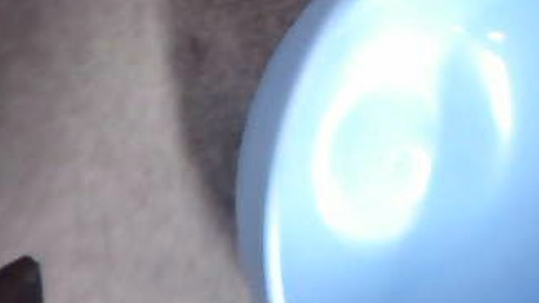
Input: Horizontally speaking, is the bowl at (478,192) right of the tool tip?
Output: Yes.
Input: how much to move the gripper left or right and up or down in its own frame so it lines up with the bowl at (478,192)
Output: Right 0.045m, down 0.036m.
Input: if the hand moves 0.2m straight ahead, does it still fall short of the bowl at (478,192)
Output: No.
